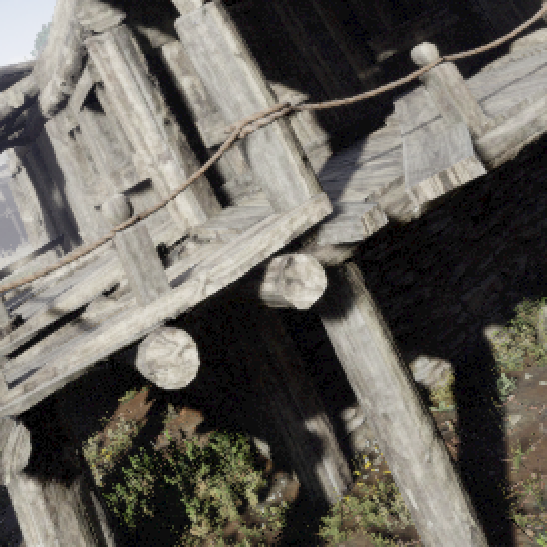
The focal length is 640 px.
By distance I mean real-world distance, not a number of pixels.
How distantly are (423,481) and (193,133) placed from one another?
3802 millimetres

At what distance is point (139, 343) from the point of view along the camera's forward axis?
157 inches

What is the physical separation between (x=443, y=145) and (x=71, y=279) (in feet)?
15.2

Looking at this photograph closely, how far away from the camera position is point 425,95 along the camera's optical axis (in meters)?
6.78

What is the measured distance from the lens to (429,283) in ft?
25.3

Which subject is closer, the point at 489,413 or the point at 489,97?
the point at 489,97

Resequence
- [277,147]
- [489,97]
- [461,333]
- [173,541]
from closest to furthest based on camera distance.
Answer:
[277,147], [489,97], [173,541], [461,333]

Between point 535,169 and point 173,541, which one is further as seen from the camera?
point 535,169

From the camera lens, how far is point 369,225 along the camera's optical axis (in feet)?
14.3

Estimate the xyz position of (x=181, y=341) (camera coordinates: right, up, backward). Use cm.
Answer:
(-55, -36, -379)

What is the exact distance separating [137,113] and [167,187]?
0.81m

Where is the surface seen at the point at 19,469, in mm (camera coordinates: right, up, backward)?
(-1368, -1018, -3531)

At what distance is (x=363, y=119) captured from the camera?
24.4ft

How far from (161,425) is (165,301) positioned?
6.32 meters

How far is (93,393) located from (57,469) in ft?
28.7

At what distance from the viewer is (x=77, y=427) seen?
11231 mm

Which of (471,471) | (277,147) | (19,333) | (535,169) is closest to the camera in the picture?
(277,147)

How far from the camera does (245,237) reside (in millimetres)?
4563

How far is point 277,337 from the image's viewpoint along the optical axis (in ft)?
21.9

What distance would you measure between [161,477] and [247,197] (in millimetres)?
3161

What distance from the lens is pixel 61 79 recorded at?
798 centimetres

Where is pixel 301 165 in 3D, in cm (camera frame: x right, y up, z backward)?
(19, 79, -463)

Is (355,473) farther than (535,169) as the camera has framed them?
No
